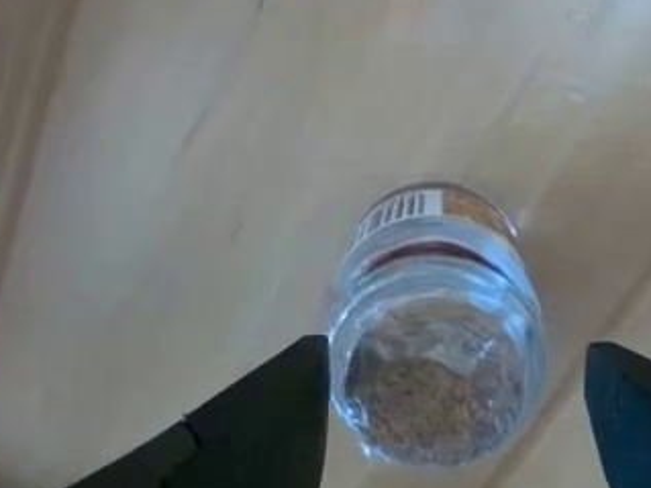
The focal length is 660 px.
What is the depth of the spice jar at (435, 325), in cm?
10.7
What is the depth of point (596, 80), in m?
0.141
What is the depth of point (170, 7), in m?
0.139
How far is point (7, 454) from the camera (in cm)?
18.5
